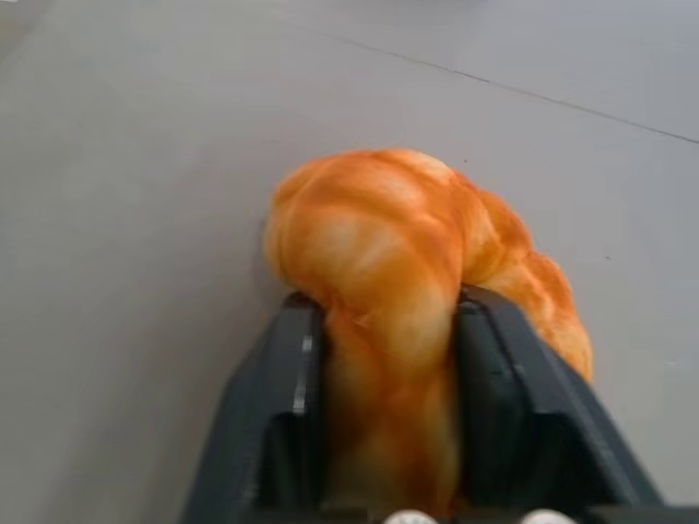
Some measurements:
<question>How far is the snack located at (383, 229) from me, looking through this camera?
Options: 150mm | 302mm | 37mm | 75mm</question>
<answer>75mm</answer>
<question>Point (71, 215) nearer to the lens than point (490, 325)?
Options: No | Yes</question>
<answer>No</answer>
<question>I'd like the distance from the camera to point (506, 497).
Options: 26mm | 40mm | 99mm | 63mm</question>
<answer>63mm</answer>
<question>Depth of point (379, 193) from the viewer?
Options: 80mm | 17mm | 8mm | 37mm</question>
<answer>80mm</answer>
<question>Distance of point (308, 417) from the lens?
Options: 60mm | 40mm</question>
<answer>60mm</answer>
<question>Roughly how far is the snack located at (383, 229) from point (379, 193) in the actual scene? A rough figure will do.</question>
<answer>9mm</answer>
